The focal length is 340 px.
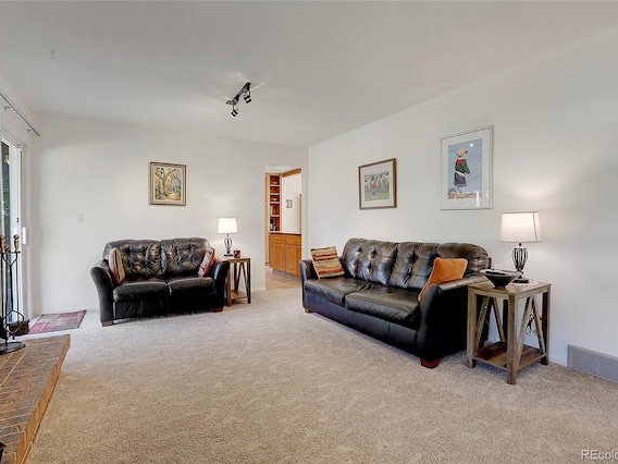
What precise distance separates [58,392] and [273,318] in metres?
2.20

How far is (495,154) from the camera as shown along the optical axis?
323cm

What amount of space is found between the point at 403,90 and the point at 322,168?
7.94 feet

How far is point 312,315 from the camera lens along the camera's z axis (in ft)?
13.8

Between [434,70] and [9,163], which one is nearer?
[434,70]

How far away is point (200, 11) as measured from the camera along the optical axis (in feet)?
7.09

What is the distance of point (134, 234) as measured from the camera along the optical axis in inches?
185

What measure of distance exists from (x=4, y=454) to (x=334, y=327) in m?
2.83

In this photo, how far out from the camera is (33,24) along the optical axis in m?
2.28

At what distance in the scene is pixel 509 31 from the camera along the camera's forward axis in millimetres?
2448

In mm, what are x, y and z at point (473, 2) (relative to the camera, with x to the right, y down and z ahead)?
(1014, -1411, 2127)

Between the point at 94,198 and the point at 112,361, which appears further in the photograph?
the point at 94,198

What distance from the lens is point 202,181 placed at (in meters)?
5.17

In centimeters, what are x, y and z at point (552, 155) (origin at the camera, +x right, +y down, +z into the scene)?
(199, -63, 284)

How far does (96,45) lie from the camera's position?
2.53 metres

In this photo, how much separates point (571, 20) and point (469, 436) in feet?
8.97

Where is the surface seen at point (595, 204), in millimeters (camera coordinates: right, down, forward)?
(2141, -207, 2594)

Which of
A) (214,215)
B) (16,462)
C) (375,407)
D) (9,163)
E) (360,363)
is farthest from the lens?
(214,215)

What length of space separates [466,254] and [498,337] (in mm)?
851

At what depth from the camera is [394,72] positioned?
310 centimetres

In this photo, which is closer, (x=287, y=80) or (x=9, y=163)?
(x=287, y=80)

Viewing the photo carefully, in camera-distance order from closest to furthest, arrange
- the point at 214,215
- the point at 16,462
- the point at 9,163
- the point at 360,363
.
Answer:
the point at 16,462 → the point at 360,363 → the point at 9,163 → the point at 214,215

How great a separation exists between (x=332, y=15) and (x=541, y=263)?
8.37 ft
